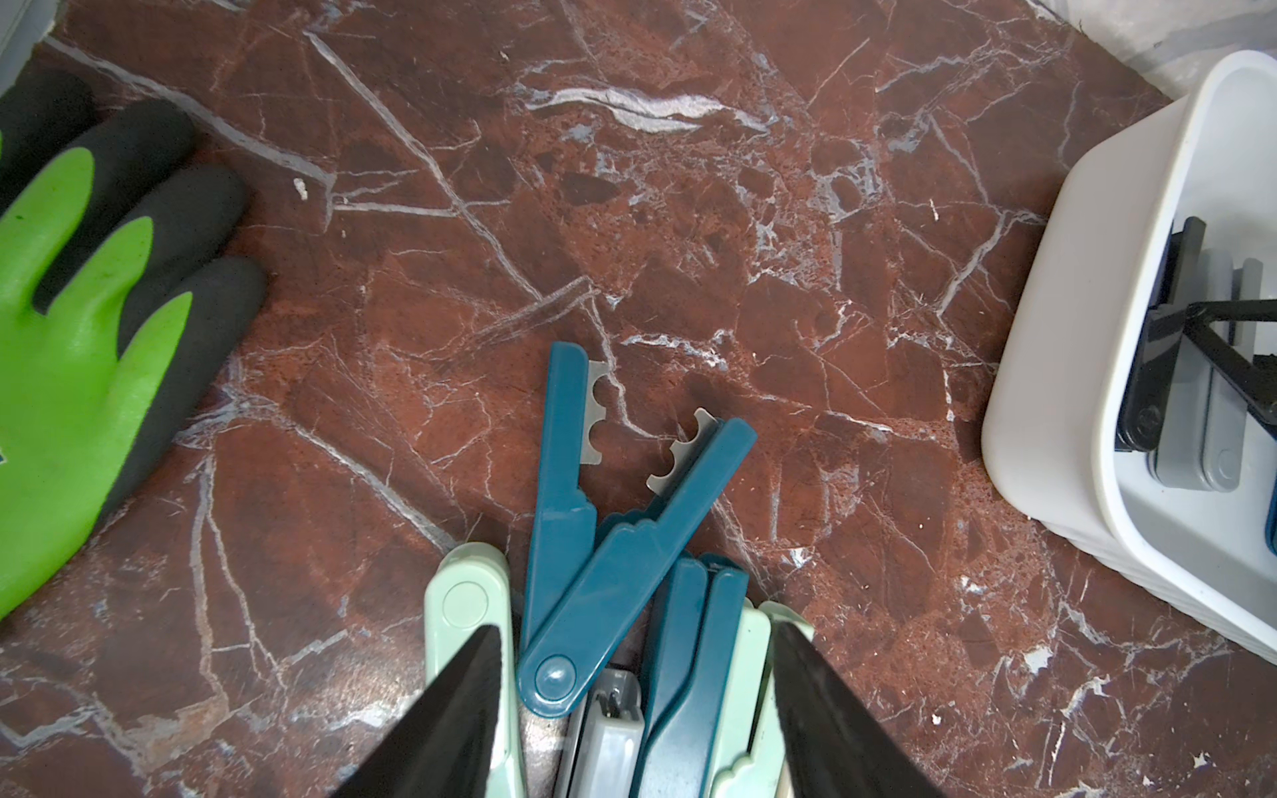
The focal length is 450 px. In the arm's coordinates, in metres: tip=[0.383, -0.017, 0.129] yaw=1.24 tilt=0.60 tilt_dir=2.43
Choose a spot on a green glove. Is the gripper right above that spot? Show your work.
Green glove: at (126, 320)
Spot straight below the gripper: (581, 545)
Gap right in the image ≈ -0.161 m
Gap up in the image ≈ 0.081 m
Image right, in the arm's axes = (cos(yaw), sin(yaw)) = (cos(1.24), sin(1.24)) = (0.325, 0.946)
Image up, in the arm's axes = (-sin(yaw), cos(yaw)) = (-0.946, 0.325)
Move = gap right × image right + gap up × image up = -0.161 × (0.325, 0.946) + 0.081 × (-0.946, 0.325) = (-0.129, -0.126) m
Target = tip + move = (0.383, -0.017) + (-0.129, -0.126) = (0.254, -0.143) m
Distance to move = √((-0.129)² + (-0.126)²) = 0.180 m
Lined up (within 0.02 m)? 0.180 ≥ 0.02, so no
